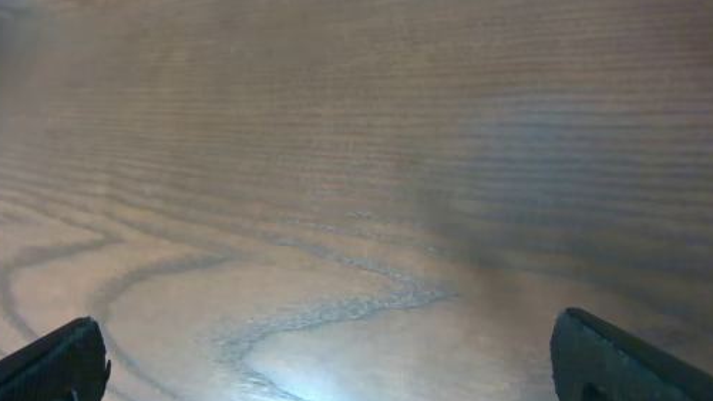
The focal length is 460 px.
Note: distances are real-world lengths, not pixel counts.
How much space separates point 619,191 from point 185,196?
213mm

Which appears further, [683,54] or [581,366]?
[683,54]

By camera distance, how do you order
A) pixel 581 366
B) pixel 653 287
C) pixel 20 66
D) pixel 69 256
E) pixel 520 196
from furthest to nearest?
pixel 20 66, pixel 69 256, pixel 520 196, pixel 653 287, pixel 581 366

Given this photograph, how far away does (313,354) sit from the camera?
0.692 ft

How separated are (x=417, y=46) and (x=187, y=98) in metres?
0.14

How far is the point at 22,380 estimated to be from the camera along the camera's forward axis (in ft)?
0.23

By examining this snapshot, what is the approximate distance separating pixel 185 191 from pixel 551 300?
0.635ft

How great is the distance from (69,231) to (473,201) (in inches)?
9.76

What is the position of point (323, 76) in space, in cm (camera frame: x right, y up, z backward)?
(-1.8, 6.9, -25.1)

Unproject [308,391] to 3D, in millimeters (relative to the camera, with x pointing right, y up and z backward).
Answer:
(-22, -85, -207)

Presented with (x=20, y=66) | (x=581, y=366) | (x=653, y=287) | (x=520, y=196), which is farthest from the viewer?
(x=20, y=66)

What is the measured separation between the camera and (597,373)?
0.264 ft

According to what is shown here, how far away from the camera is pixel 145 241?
0.852ft

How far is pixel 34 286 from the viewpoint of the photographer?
0.28m

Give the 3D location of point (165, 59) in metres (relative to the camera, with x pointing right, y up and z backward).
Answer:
(-0.128, 0.095, -0.296)

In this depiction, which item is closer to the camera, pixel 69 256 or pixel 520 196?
pixel 520 196

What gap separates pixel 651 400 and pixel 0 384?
95mm

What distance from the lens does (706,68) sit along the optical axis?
0.19m

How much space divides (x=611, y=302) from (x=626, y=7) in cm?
12.8

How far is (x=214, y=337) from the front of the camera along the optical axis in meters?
0.23

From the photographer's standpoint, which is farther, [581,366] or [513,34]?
[513,34]

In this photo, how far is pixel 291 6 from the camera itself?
272 mm

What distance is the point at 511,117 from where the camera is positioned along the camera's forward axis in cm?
21.2
